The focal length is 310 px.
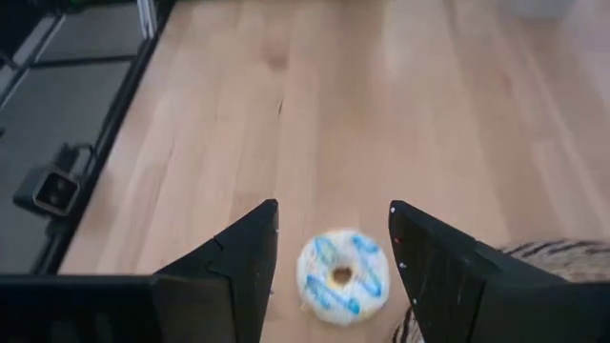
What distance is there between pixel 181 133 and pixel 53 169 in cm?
14.3

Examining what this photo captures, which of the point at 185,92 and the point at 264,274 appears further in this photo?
the point at 185,92

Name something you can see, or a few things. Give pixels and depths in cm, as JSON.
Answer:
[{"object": "white-iced donut", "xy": [340, 274], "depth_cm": 27.0}]

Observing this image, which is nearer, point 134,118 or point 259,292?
point 259,292

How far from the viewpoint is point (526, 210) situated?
303 mm

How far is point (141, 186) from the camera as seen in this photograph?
0.374 m

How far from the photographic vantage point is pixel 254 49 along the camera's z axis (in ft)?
1.581

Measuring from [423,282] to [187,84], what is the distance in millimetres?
460

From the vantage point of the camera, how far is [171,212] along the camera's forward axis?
1.151ft

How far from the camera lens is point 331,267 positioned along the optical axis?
0.272m

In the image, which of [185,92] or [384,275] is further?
[185,92]

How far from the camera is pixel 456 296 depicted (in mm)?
68

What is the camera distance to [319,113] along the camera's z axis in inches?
15.68

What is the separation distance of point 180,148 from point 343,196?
220 mm

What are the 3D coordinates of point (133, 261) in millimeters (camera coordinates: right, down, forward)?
(-183, 97, 326)

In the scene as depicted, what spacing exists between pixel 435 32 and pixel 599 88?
209 mm

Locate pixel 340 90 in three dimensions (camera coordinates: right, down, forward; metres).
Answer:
(0.048, -0.107, 0.414)

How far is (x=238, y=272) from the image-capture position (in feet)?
0.221
